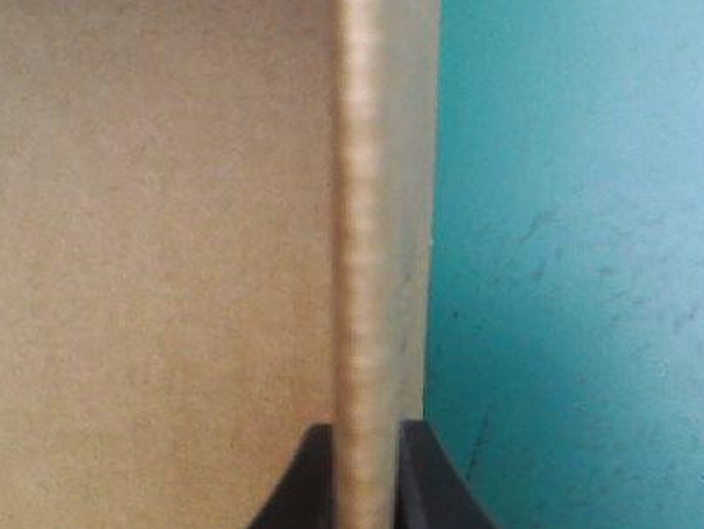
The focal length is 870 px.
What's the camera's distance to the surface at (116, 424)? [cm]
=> 18.9
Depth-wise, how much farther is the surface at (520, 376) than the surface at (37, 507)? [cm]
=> 10.5
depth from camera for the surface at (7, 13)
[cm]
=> 17.8
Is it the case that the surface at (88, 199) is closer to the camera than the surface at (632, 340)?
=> Yes.
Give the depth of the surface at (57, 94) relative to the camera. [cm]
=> 17.8
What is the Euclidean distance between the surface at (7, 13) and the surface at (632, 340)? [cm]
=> 21.4
